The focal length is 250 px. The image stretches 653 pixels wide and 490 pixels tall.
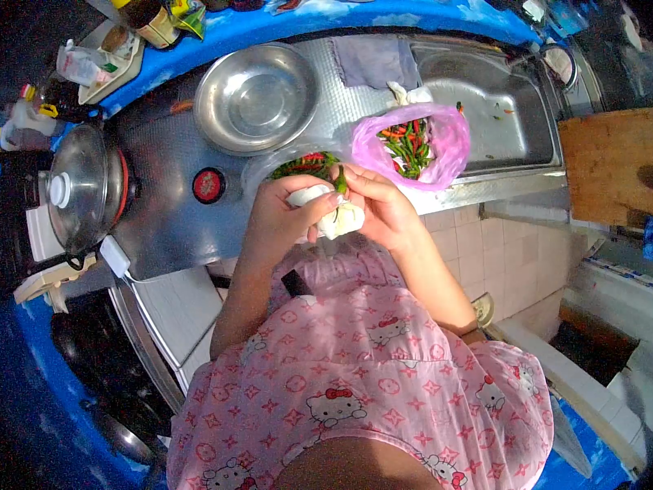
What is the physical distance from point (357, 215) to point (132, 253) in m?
0.69

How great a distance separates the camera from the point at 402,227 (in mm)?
274

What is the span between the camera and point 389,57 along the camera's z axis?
1.567 feet

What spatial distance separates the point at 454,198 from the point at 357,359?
0.50 metres

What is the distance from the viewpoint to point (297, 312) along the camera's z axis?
30.5 cm

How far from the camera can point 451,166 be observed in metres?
0.52

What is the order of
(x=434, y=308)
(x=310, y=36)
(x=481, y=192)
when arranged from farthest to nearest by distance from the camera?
(x=481, y=192)
(x=310, y=36)
(x=434, y=308)

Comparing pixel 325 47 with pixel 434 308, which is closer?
pixel 434 308

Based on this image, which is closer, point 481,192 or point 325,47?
point 325,47

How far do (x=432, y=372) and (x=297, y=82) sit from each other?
0.61 meters

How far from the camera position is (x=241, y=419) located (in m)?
0.18

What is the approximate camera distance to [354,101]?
51.1 centimetres

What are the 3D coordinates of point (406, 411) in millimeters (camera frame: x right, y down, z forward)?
(71, 147, 177)

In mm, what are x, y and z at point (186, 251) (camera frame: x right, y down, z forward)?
(-375, 16, 595)

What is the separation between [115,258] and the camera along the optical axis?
55.4 cm

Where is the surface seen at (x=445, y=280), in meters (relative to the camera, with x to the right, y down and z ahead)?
(0.160, 0.047, 0.306)

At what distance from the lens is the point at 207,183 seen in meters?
0.43

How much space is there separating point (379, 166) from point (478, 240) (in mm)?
1322

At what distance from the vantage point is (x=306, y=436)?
164 mm

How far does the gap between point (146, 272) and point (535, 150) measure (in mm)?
1389

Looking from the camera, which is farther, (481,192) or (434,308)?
(481,192)

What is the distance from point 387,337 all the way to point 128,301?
80.5 cm

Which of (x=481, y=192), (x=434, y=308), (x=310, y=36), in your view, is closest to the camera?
(x=434, y=308)
